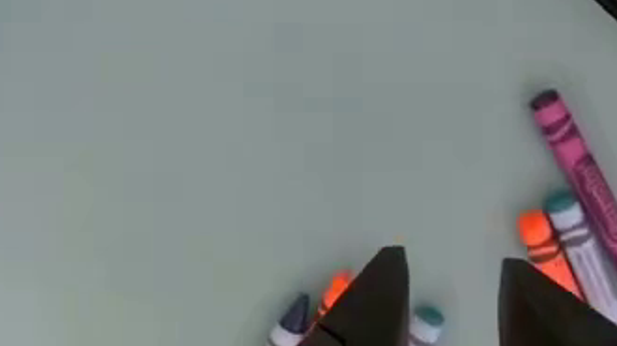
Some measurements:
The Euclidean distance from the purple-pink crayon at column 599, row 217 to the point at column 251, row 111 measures 96 mm.
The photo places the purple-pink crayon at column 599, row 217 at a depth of 153 mm.
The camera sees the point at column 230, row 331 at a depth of 174 mm.
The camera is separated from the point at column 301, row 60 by 154 mm.
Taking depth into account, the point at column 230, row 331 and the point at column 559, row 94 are 111 mm apart.
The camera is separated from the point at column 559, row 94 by 151 mm.
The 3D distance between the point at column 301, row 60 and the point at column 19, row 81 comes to 68 mm.
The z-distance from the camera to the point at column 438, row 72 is 152 mm.
